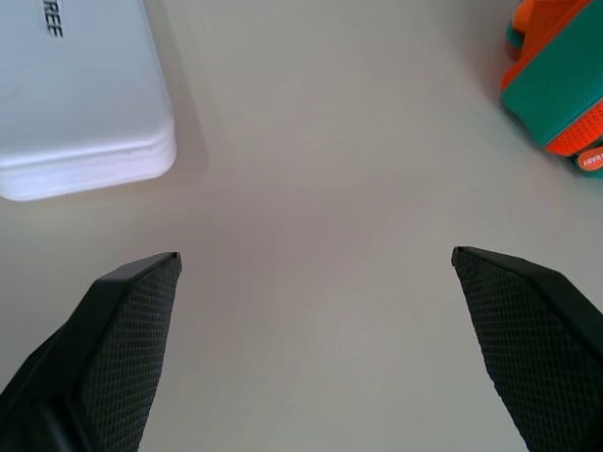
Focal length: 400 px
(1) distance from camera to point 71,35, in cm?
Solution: 16.8 cm
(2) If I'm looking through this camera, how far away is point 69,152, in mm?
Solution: 148 mm
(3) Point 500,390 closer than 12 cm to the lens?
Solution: Yep
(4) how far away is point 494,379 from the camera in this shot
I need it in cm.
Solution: 8.5 cm
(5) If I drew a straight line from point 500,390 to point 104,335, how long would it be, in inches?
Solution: 3.0 in
